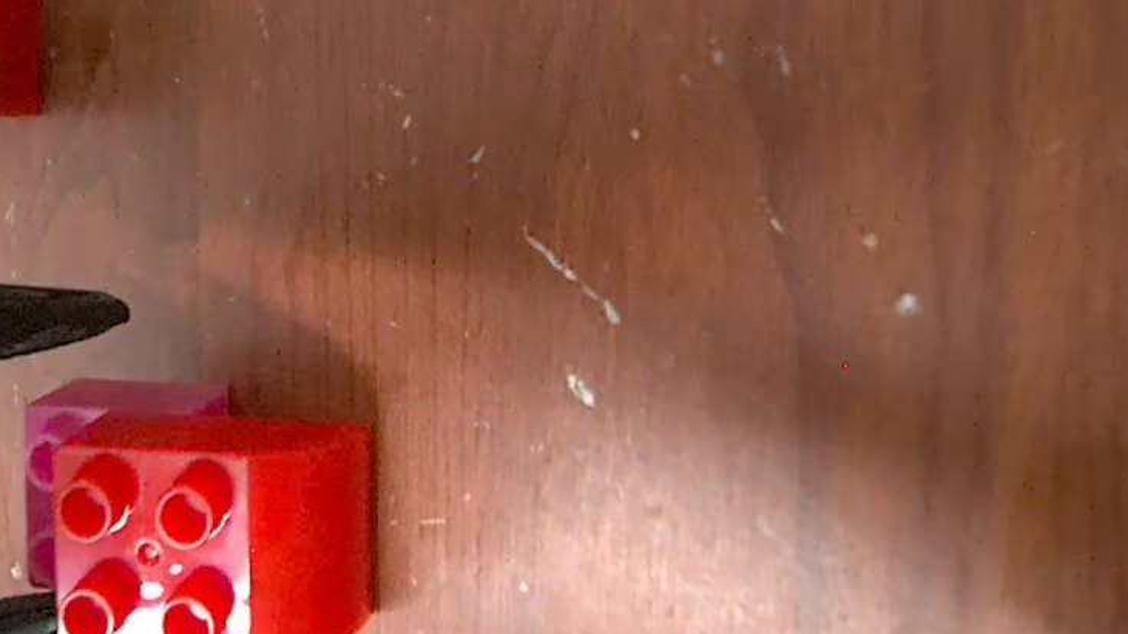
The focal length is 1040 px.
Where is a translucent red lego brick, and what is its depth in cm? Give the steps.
Pixel: (212, 517)
Edge pixels: (56, 531), (372, 546)
Size in pixels = √((372 - 56)² + (546 - 531)²) = 316 px
True size ≈ 4.8 cm
Distance = focal length · true size / size in pixels = 1040 · 4.8 / 316 = 15.8 cm
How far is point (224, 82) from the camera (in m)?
0.190
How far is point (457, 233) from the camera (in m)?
0.160
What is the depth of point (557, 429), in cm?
15.1
